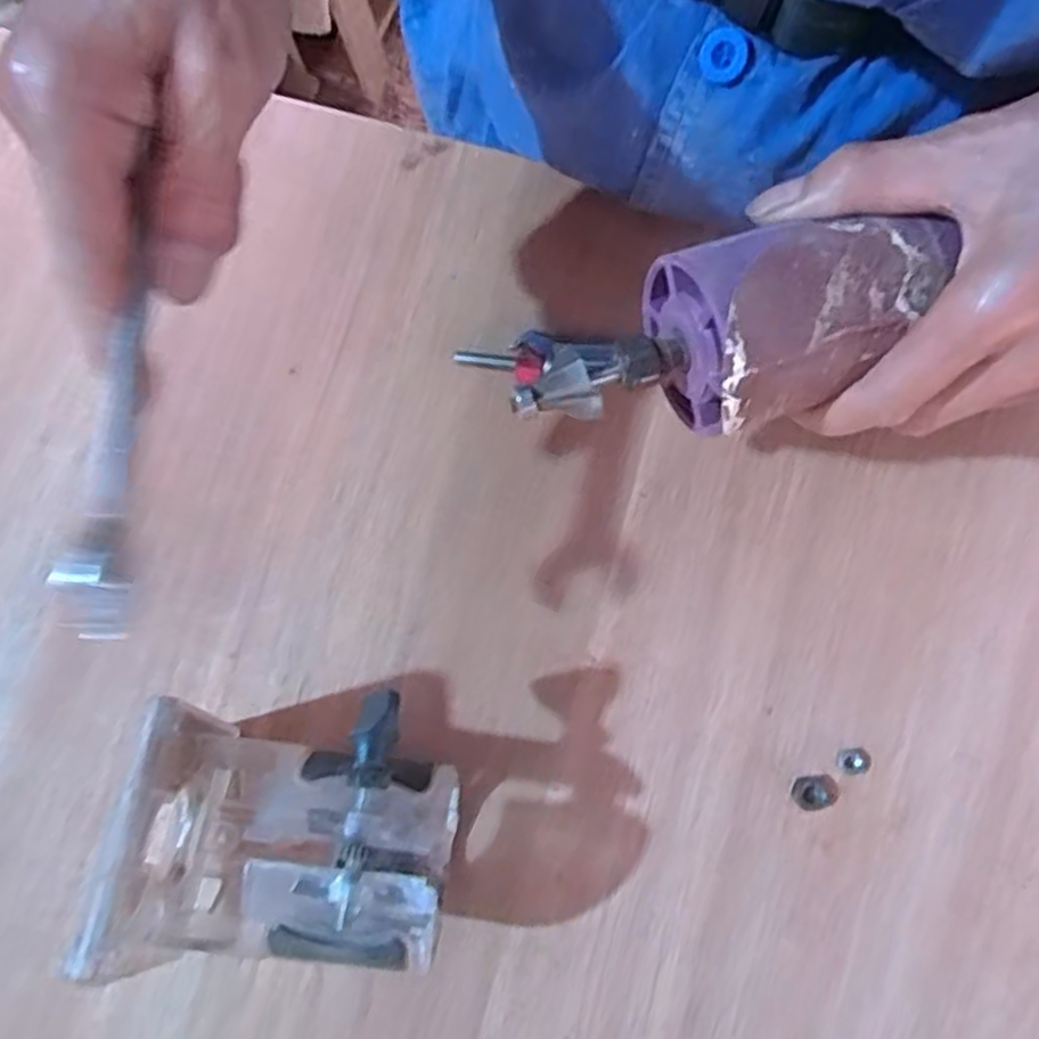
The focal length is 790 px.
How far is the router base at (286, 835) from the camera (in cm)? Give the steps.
Opposite edges: (103, 832), (457, 830)
True size ≈ 12.9 cm
Size in the image = √((457 − 103)² + (832 − 830)²) = 354 px
Distance = focal length × true size / size in the image = 790 × 12.9 / 354 = 28.8 cm
